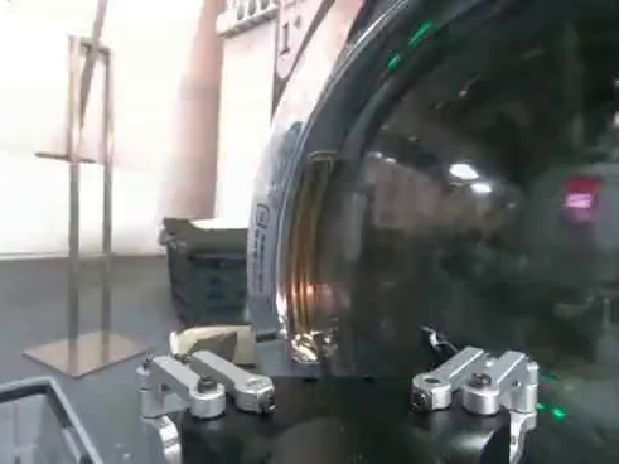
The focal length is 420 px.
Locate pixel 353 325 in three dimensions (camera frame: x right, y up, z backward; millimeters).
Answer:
(45, -95, -421)

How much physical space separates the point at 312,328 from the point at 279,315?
0.037 meters

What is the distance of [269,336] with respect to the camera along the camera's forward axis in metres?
0.411

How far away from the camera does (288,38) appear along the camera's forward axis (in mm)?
479

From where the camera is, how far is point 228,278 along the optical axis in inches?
67.77

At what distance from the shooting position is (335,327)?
421 millimetres

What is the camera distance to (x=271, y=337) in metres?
0.410

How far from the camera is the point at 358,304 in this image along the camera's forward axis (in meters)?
0.424

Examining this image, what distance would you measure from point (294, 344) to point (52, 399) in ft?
1.994

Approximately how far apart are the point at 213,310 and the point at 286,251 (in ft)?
4.672

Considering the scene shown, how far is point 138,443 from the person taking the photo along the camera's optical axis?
3.324ft

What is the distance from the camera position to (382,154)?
406mm

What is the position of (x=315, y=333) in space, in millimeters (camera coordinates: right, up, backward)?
(6, -102, -418)

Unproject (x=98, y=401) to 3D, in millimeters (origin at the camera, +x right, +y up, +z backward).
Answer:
(-607, -488, -1188)

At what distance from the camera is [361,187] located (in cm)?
41.5
